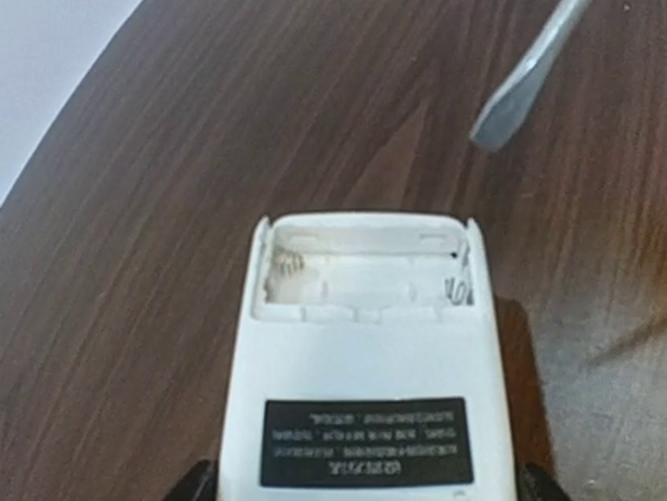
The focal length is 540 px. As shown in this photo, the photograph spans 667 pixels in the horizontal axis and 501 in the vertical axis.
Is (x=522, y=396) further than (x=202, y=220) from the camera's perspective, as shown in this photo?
No

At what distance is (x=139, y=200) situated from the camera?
296 millimetres

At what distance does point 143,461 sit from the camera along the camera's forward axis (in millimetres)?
199

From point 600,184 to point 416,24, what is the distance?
0.427ft

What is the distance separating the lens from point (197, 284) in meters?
0.231

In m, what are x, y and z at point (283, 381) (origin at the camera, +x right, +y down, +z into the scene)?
(-0.009, 0.025, 0.099)

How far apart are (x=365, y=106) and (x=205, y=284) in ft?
0.339

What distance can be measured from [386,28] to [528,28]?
0.253ft

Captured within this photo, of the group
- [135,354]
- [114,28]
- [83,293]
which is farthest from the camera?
[114,28]

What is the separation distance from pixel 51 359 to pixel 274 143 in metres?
0.174

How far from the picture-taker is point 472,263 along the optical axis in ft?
0.385

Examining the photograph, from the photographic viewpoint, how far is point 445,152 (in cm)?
19.1

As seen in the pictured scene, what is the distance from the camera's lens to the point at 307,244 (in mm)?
127

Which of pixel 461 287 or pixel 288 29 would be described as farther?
pixel 288 29

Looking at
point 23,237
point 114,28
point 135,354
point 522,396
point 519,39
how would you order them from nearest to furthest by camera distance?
1. point 522,396
2. point 519,39
3. point 135,354
4. point 23,237
5. point 114,28

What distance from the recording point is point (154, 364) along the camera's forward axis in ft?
0.731

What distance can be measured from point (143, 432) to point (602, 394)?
0.173 metres

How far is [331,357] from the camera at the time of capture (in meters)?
0.102

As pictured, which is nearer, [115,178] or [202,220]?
[202,220]

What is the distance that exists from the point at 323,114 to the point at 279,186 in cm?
4.0

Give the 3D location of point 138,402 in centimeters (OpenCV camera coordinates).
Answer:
(-8.4, 6.6, 21.7)

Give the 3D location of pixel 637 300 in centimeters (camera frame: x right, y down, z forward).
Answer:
(8.2, 1.5, 12.9)

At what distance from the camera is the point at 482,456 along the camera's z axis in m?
0.087
